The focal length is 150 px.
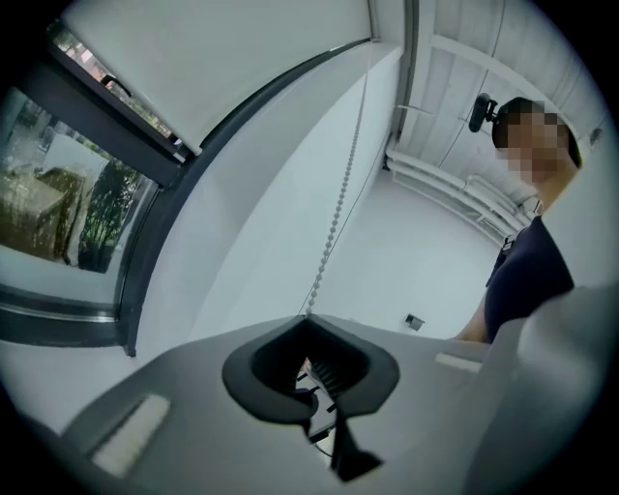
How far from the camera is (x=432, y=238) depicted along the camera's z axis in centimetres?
145.6

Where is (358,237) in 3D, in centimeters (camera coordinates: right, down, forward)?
(61.4, -9.1, 165.4)

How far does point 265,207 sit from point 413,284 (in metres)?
1.811

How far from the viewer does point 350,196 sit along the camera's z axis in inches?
30.22

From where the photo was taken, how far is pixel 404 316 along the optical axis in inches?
53.33

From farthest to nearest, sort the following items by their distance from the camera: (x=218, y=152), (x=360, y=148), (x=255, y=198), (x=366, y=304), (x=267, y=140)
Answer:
(x=366, y=304) > (x=360, y=148) > (x=218, y=152) > (x=267, y=140) > (x=255, y=198)

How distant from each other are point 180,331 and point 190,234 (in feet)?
0.655

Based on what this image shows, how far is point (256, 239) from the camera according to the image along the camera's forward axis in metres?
0.263

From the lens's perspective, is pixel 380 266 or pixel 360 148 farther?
pixel 380 266

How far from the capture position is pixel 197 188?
0.957ft

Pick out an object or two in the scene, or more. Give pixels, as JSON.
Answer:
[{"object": "bead chain", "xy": [338, 209]}]

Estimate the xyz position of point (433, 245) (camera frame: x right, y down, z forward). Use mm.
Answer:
(1547, 0, 1438)

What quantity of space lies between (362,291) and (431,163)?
1867 millimetres

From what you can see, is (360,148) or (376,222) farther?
(376,222)

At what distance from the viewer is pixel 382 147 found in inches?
44.00

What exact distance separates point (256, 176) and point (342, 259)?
4.978 feet

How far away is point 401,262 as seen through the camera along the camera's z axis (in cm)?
149.0

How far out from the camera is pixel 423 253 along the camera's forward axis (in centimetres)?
145.1
